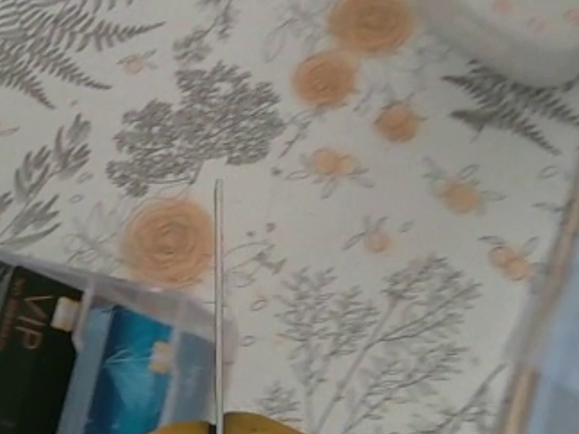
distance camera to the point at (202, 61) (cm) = 33.4
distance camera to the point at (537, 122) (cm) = 33.4
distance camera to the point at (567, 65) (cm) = 31.9
